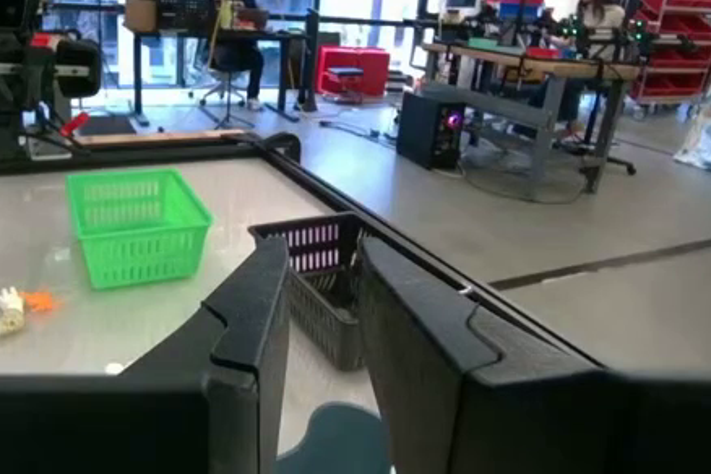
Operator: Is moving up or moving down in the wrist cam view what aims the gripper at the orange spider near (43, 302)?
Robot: Down
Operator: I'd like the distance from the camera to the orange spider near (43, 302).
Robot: Approximately 386 millimetres
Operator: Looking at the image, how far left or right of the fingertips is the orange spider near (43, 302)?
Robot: 187 millimetres left
